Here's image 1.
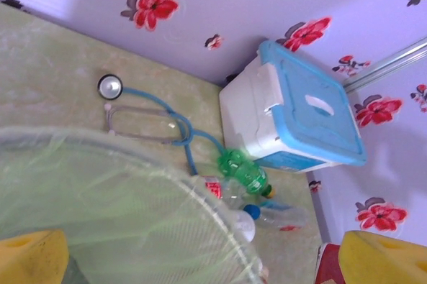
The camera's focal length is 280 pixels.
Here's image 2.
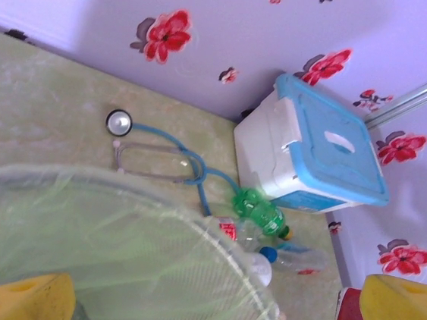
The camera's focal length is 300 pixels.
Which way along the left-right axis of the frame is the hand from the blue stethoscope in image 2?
Right.

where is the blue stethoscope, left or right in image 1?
Left.

